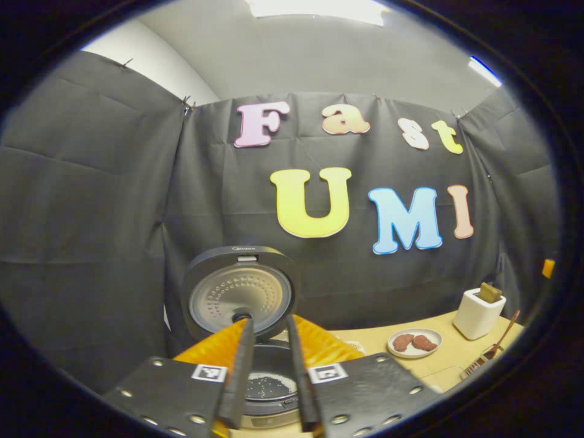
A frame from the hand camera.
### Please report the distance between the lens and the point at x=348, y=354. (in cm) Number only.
6.6

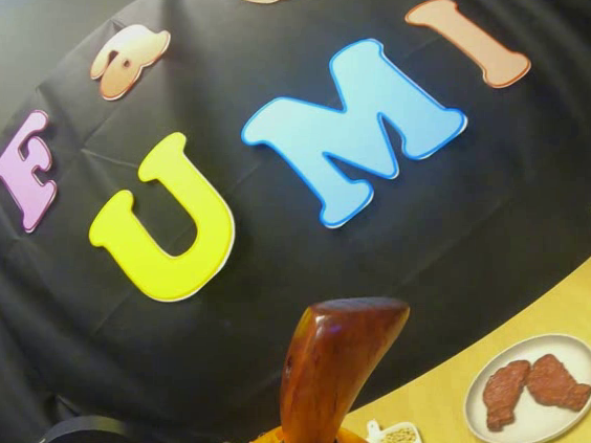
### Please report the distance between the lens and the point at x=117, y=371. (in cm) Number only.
70.9

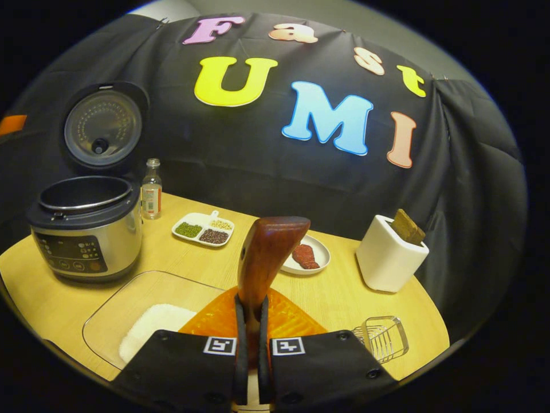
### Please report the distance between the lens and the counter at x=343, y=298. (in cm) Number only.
35.2

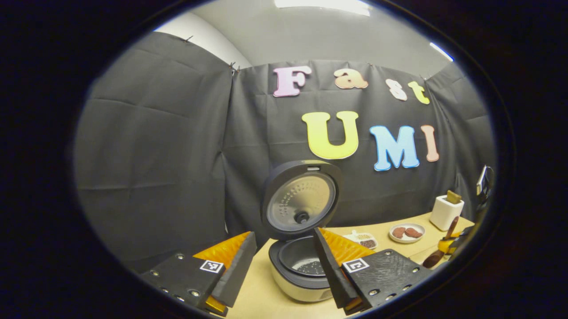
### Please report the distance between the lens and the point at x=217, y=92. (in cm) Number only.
86.7

